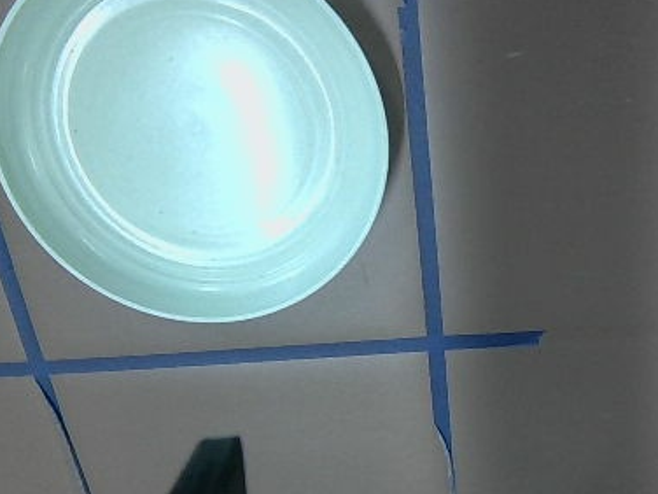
Lining the jaws up with the plate near (x=184, y=116) requires a translation of 6 inches left and 2 inches up.
The axial distance from the jaws to the plate near (x=184, y=116) is 10 inches.
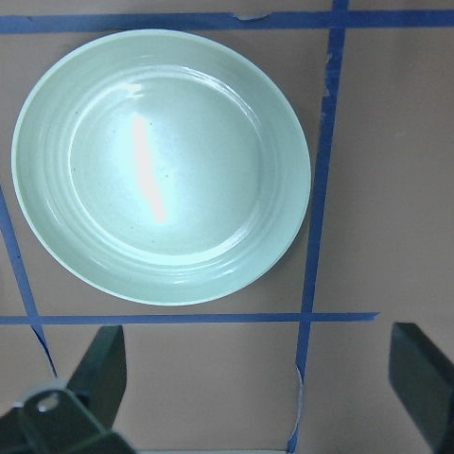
Lining the jaws up with the glossy plate near (x=162, y=163) requires a translation of 2 inches left and 2 inches up.
The axial distance from the jaws to the glossy plate near (x=162, y=163) is 6 inches.
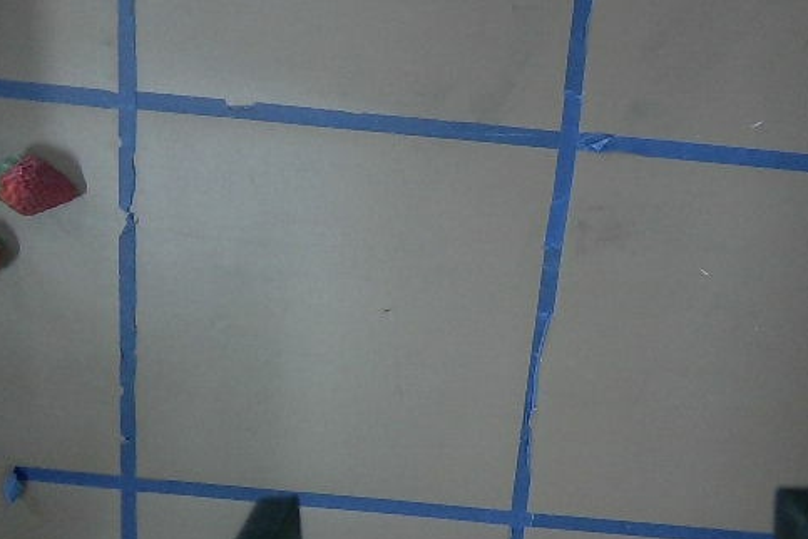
Lining the jaws up with the strawberry near (x=30, y=184) requires a translation of 10 inches left and 2 inches up.
The axial distance from the jaws to the strawberry near (x=30, y=184) is 10 inches.
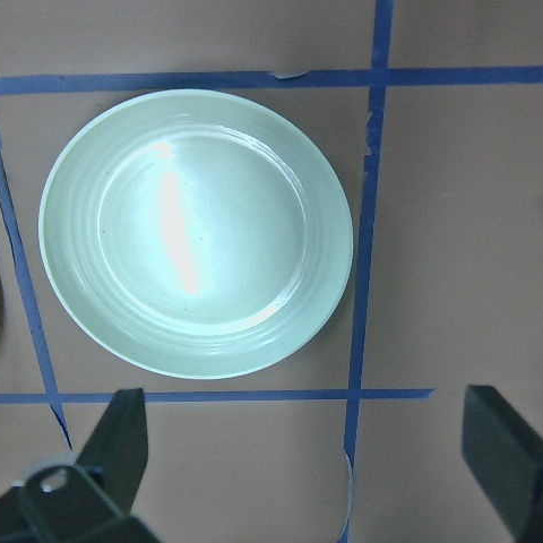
The axial distance from the jaws to the plate near (x=195, y=223) is 8 inches.
